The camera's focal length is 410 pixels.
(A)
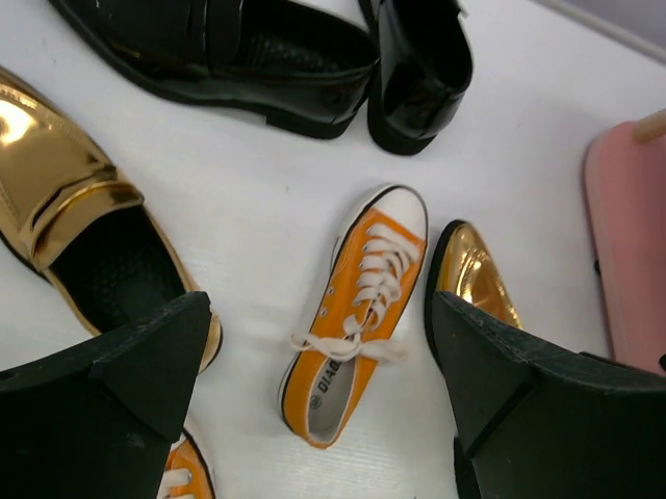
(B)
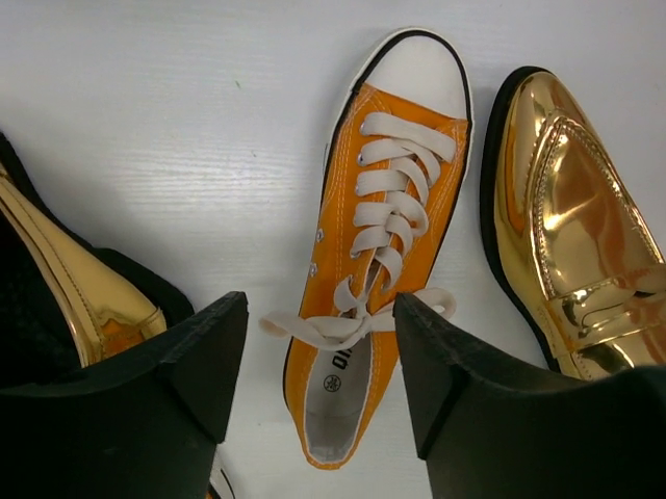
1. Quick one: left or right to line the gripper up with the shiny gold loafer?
right
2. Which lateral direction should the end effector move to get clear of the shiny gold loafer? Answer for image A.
right
